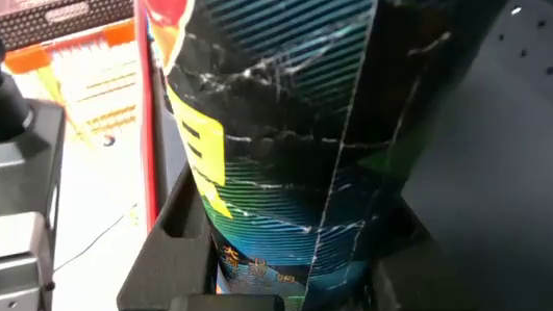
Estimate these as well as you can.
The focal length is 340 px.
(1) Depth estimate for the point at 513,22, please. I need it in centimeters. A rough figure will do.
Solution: About 30 cm from the camera.
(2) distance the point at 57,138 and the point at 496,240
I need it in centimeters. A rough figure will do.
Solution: The distance is about 46 cm.
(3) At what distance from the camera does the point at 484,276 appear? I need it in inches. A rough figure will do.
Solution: It's about 8 in away.
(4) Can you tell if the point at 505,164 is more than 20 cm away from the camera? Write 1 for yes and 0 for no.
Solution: 1
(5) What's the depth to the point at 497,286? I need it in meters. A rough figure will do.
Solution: It's 0.20 m away.
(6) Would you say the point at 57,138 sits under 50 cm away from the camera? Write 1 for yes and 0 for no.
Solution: 1
